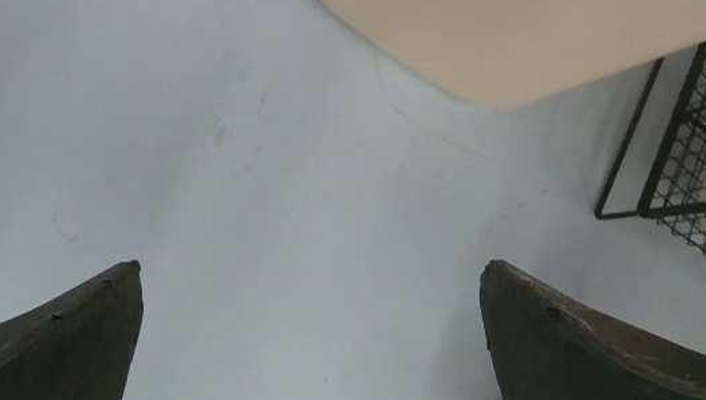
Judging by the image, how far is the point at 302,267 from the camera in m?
0.322

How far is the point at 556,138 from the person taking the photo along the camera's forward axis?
1.272 feet

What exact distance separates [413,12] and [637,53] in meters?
0.104

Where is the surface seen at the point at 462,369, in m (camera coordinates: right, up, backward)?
(0.064, -0.100, -0.347)

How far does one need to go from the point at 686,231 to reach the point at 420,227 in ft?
0.637

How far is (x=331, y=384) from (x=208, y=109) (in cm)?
16.6

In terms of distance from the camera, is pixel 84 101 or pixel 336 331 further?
pixel 336 331

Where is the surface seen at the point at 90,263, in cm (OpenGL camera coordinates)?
(-13.3, -3.2, -28.6)

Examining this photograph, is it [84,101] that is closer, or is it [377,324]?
[84,101]

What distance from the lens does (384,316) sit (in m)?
0.334

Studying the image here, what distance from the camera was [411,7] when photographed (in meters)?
0.294

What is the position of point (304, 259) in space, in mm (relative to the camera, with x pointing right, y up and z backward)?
(-28, -33, -323)

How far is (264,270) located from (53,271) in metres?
0.107

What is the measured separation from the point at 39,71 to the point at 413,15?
0.194m

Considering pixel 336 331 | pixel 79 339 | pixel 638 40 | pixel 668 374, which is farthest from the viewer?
pixel 336 331

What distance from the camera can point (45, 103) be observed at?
0.945 feet

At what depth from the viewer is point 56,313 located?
103 mm

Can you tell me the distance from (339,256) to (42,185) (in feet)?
0.526

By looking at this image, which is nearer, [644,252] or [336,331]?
[336,331]

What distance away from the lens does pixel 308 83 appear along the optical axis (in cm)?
33.6

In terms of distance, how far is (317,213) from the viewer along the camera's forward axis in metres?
0.329

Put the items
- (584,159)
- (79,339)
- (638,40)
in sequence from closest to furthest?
(79,339), (638,40), (584,159)

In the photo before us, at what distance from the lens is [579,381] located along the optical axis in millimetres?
96
